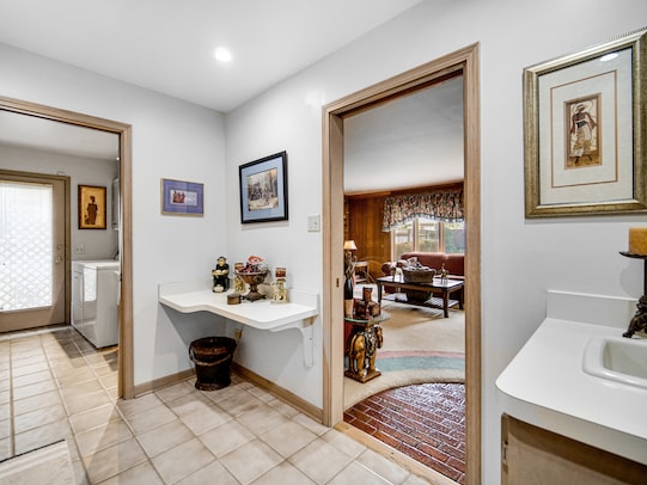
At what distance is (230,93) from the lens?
8.18ft

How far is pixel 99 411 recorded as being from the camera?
82.8 inches

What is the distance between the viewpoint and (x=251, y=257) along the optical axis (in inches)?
93.8

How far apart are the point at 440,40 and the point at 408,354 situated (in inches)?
111

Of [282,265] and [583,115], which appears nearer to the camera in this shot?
[583,115]

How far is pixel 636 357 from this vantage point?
0.97m

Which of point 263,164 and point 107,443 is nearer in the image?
point 107,443

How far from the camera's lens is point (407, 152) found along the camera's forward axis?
4.39m

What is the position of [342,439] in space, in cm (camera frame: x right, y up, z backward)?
(11, -117, -189)

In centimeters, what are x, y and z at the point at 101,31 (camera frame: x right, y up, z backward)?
(-128, 121, -171)

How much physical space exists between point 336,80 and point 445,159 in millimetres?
3337

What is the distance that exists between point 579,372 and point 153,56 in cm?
258

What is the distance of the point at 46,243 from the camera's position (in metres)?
3.85

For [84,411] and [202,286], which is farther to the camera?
[202,286]

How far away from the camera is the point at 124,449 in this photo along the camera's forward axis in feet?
5.66

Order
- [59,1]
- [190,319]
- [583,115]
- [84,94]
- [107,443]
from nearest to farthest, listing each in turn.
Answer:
[583,115], [59,1], [107,443], [84,94], [190,319]

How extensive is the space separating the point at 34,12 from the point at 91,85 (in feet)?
1.96

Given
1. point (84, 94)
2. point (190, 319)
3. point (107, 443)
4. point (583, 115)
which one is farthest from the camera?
point (190, 319)

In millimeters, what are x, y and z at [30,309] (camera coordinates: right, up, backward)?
(-3697, -849, -3757)

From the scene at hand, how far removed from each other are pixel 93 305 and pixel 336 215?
296 cm

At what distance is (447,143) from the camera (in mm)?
3974

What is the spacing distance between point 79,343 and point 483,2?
459 cm

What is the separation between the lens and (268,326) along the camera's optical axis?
1771 millimetres
